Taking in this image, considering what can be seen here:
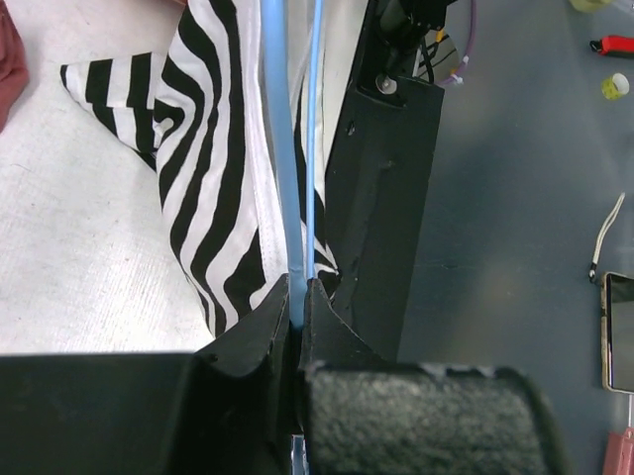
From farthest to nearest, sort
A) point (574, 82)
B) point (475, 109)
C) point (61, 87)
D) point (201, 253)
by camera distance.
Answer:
point (574, 82) → point (475, 109) → point (61, 87) → point (201, 253)

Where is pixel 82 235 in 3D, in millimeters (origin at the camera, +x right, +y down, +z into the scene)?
(-225, -7, 374)

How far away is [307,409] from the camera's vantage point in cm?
3.2

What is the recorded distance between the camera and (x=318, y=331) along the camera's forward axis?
91mm

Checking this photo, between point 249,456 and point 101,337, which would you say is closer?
point 249,456

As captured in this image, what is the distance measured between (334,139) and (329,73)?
87mm

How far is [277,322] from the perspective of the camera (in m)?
0.097

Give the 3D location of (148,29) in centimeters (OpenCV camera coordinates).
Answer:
(-18.4, -23.5, 42.5)

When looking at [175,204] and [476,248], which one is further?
[476,248]

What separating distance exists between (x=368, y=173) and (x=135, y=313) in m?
0.301

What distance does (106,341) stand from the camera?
1.198ft

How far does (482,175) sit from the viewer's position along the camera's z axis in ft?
1.733

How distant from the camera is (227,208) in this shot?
20.5 centimetres

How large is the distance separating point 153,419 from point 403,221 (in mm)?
467

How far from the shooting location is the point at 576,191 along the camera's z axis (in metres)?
0.577

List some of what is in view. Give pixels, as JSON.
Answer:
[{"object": "hanger", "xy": [279, 148]}]

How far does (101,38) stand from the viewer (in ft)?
1.340

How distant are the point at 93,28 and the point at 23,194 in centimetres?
19.1
